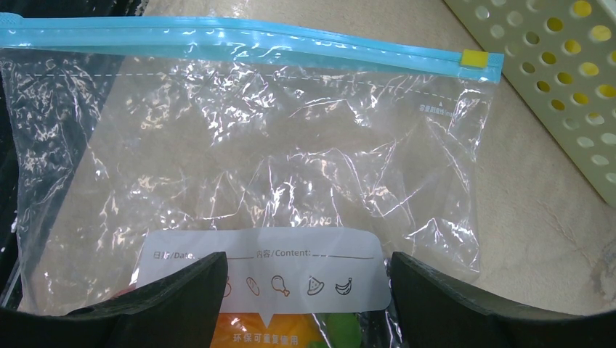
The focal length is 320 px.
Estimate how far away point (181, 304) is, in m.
0.092
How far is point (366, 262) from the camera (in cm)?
15.4
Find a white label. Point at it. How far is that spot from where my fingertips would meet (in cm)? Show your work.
Where the fingertips would meet: at (308, 255), depth ≈ 14.6 cm
White label: at (306, 270), depth ≈ 14.3 cm
Forward = object depth - fingertip depth = 14.3 - 14.6 = -0.3 cm
Right of the fingertips ≈ -0.1 cm
Down from the fingertips ≈ 0.6 cm
Total distance = sqrt(forward^2 + right^2 + down^2) = sqrt((-0.3)^2 + (-0.1)^2 + 0.6^2) = 0.7 cm
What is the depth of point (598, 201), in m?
0.222
